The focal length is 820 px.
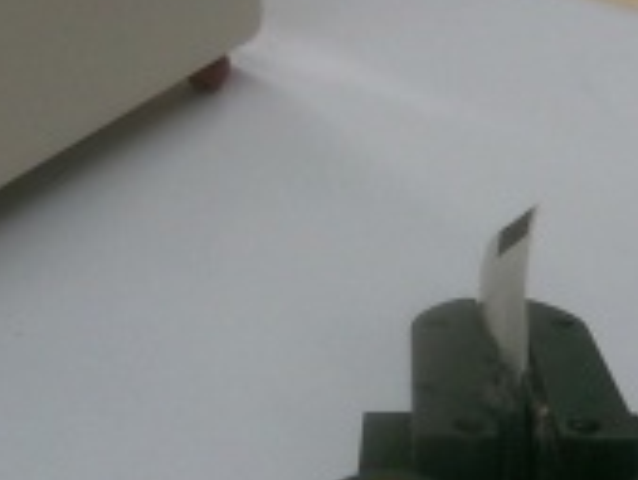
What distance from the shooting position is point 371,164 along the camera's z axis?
0.273m

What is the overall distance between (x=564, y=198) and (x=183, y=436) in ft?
0.462

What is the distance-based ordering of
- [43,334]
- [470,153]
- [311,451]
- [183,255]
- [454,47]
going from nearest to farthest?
[311,451] → [43,334] → [183,255] → [470,153] → [454,47]

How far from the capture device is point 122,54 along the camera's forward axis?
256mm

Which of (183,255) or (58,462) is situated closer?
(58,462)

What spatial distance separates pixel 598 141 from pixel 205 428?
0.557 feet

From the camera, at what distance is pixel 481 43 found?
1.080ft

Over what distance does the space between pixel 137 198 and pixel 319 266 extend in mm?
63

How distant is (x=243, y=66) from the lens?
31.6cm

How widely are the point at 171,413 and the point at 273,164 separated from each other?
0.100 metres

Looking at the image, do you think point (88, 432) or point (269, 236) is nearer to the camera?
point (88, 432)

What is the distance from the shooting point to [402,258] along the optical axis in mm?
240

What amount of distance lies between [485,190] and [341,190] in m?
0.046

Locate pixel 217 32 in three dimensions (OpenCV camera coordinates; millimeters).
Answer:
(-32, -68, 282)

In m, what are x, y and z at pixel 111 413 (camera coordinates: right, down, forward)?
(-0.050, 0.042, 0.203)

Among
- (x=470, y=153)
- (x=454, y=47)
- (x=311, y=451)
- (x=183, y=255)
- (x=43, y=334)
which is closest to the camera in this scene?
(x=311, y=451)

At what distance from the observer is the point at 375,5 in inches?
13.80

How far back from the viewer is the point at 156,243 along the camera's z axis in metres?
0.246

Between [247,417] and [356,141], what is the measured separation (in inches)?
4.56

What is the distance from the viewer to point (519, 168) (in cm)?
27.0

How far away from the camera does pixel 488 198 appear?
10.22 inches

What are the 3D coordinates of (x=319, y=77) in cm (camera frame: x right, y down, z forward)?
(0.1, -5.9, 31.1)
